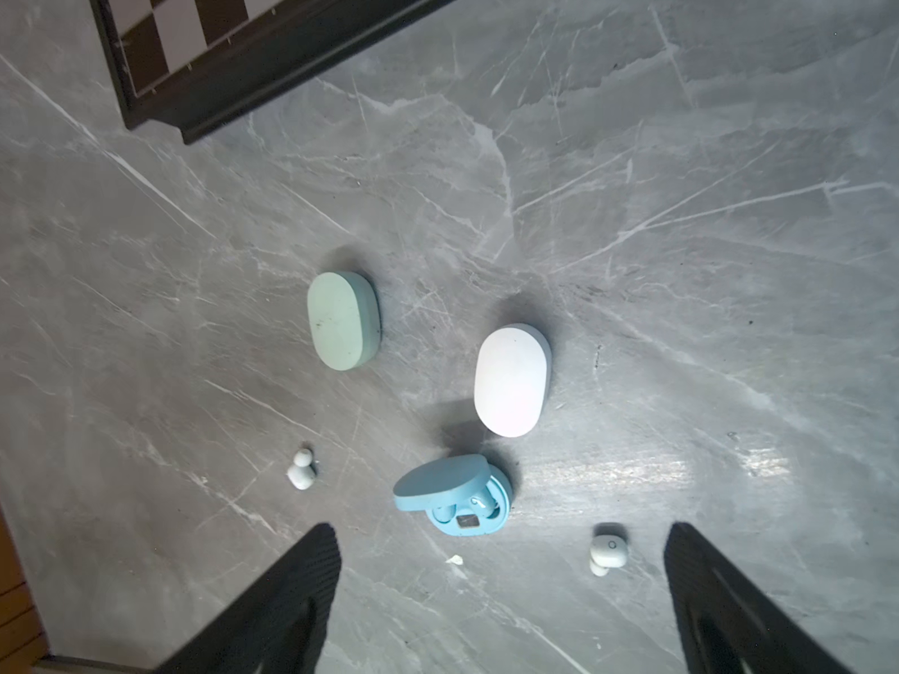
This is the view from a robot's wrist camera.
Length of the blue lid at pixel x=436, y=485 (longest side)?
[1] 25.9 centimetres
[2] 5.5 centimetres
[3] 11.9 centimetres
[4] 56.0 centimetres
2
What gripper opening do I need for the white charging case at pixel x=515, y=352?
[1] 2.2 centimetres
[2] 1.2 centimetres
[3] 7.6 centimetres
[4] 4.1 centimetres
4
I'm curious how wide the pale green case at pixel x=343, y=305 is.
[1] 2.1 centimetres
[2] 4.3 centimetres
2
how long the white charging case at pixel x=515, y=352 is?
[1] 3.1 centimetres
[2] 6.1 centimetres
2
